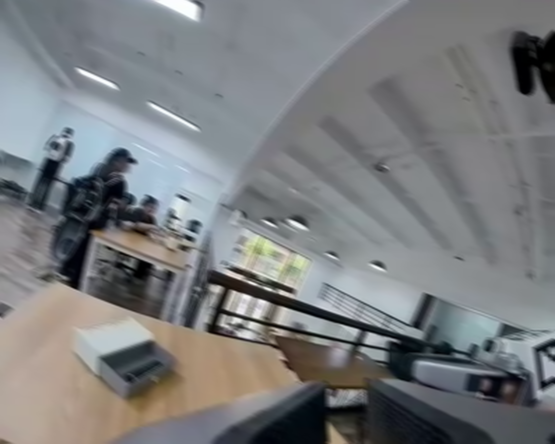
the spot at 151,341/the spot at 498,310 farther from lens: The spot at 498,310.
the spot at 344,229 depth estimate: 24 feet.
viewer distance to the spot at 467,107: 5 feet.
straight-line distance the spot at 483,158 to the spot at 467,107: 3 feet.
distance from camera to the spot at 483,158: 6 feet.
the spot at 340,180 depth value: 17 feet.
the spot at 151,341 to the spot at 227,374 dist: 1 foot.
